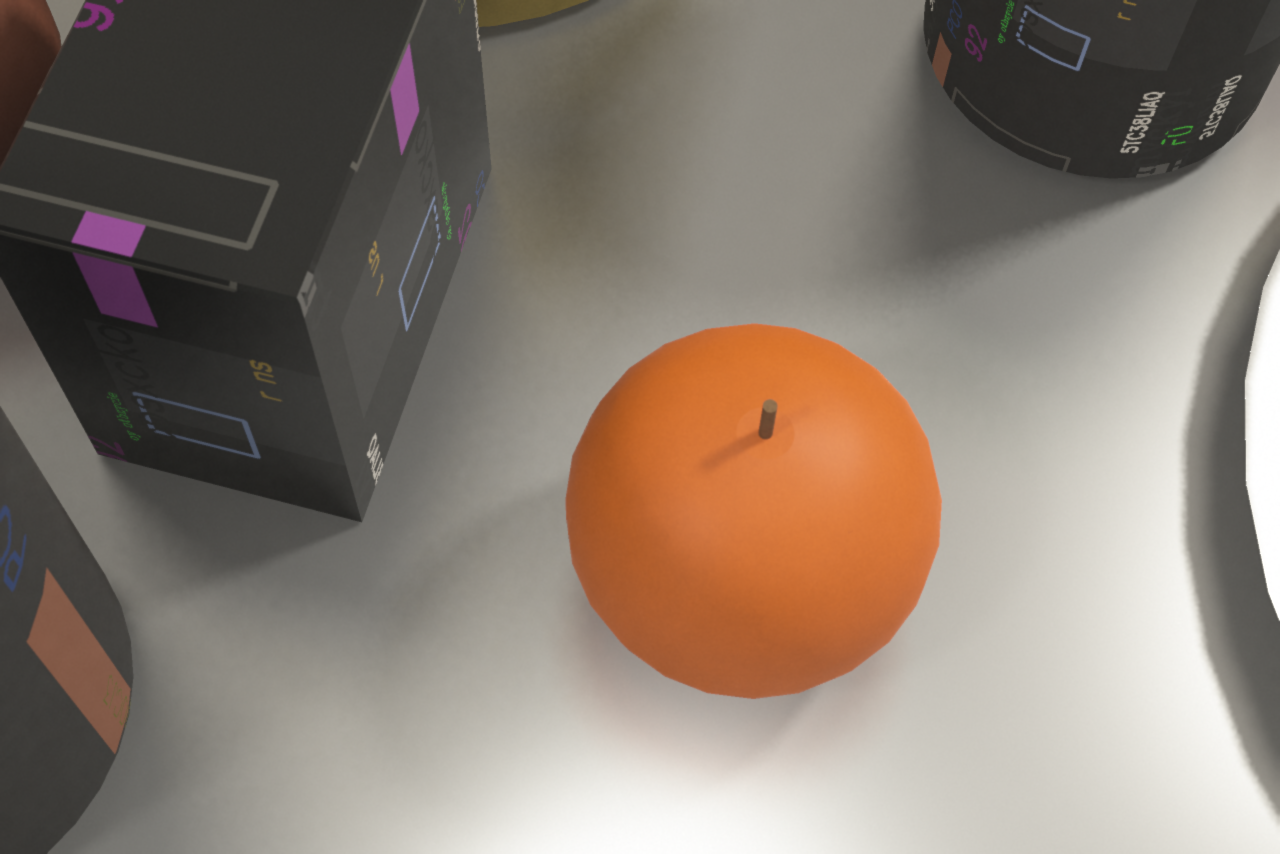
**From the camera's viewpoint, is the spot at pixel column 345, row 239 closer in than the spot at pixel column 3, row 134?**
Yes.

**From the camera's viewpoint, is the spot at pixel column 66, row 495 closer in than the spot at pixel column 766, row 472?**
No.

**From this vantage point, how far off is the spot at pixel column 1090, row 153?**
Around 0.410 m.

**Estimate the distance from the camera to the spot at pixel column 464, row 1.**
Around 0.361 m.

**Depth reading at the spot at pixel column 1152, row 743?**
Around 0.366 m.

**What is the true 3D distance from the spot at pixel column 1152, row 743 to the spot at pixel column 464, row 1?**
Around 0.195 m.

